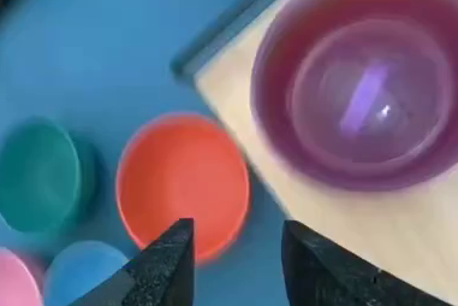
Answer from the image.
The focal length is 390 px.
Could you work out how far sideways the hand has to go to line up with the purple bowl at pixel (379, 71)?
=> right by 3.9 in
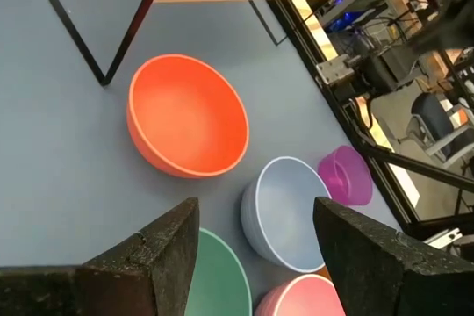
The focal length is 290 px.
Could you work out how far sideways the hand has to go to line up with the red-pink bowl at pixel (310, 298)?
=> right by 3.6 in
